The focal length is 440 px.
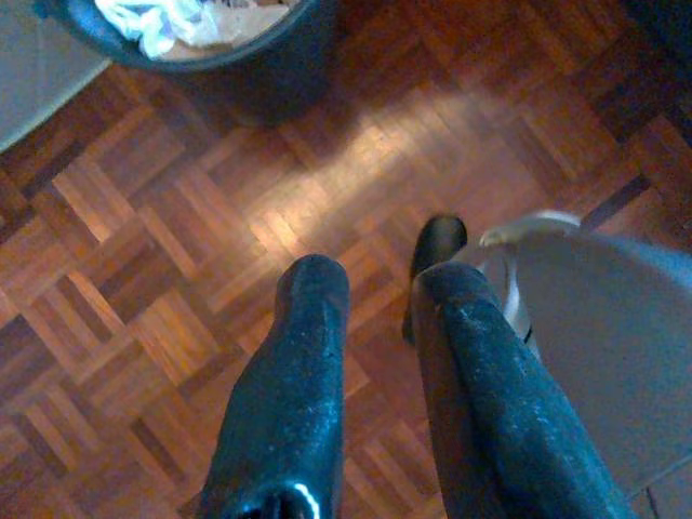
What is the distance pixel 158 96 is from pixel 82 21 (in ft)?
0.80

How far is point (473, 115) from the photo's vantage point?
0.61 metres

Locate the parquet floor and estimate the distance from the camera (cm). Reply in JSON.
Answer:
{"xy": [162, 261], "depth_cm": 67.1}

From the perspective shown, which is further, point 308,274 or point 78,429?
point 78,429

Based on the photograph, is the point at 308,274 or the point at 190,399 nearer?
the point at 308,274

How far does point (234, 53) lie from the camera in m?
0.35

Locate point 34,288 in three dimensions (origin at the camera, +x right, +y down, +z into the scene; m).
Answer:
(-0.496, 0.040, 0.691)

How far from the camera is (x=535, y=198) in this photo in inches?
24.18

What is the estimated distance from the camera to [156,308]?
2.224 ft

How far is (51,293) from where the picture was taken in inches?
27.14

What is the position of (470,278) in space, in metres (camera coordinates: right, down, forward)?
(0.025, 0.003, 0.087)

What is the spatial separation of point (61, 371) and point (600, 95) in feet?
3.01

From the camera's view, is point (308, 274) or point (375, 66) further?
point (375, 66)

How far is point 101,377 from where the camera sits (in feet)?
2.27

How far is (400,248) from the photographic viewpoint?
0.64 m

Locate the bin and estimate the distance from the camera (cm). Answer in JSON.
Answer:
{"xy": [216, 34], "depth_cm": 48.2}

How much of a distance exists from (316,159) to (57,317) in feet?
1.58

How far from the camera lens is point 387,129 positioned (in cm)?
62.4

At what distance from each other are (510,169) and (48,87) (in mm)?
665
